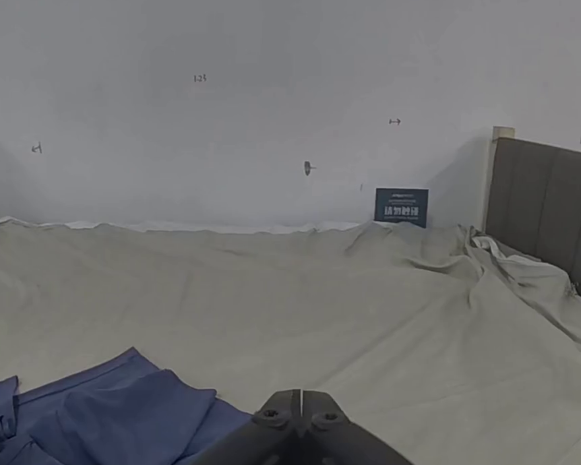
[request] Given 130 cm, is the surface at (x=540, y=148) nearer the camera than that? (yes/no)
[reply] yes
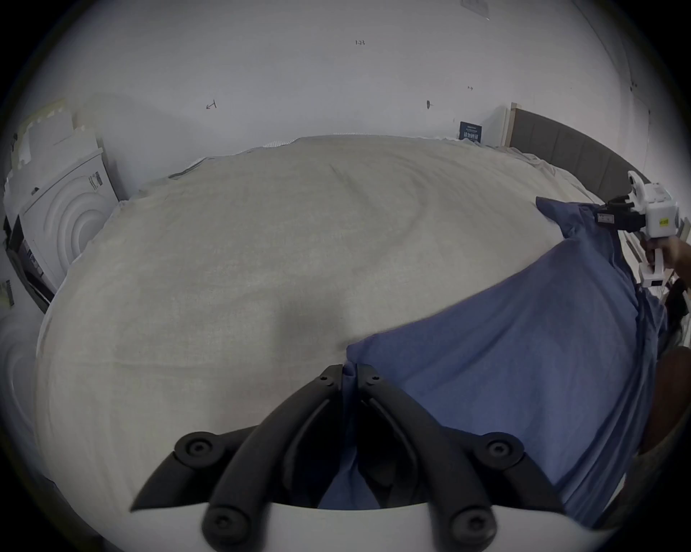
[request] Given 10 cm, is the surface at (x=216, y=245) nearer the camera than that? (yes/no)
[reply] no
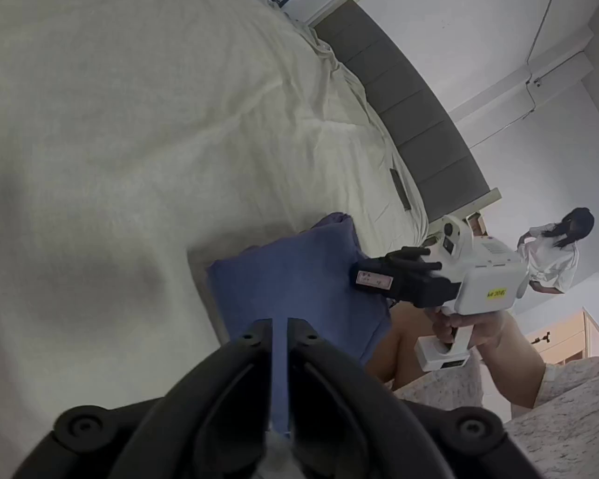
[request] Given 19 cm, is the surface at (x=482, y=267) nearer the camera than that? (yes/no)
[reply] no
